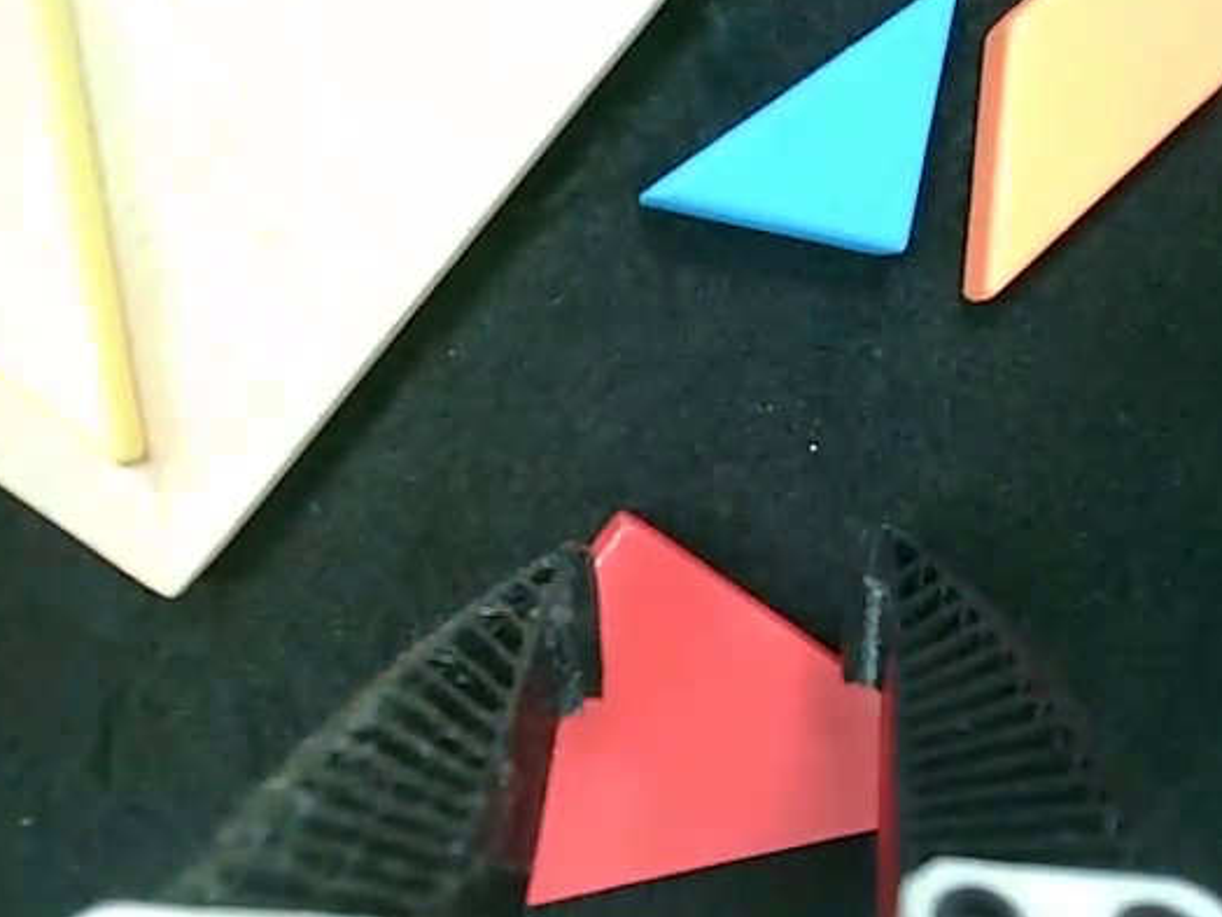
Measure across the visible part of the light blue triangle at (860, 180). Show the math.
True size: about 2.4 cm
Endpoints: (794, 86), (906, 246)
Apparent size = sqrt((906 - 794)^2 + (246 - 86)^2) = 195 px
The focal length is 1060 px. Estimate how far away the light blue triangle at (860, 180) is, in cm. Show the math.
Depth = focal length * true size / apparent size = 1060 * 2.4 / 195 = 13.0 cm
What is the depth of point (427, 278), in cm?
13.3
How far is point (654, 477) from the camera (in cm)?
14.2
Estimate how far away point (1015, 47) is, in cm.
13.4
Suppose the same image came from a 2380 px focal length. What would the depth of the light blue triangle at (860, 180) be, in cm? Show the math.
Depth = focal length * true size / apparent size = 2380 * 2.4 / 195 = 29.3 cm
